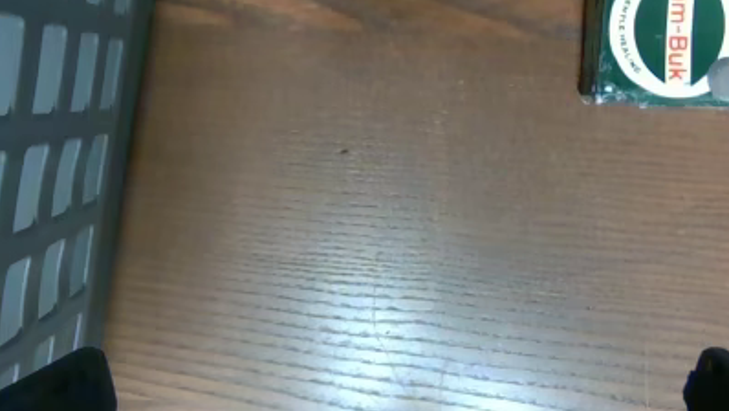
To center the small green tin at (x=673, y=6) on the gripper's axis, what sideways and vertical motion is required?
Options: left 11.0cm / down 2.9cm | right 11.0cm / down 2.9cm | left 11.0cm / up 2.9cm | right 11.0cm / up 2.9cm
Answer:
right 11.0cm / up 2.9cm
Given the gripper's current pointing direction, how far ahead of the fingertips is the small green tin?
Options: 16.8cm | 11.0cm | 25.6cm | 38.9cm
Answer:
16.8cm
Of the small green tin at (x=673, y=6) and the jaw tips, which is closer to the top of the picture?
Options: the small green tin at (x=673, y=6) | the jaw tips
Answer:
the small green tin at (x=673, y=6)
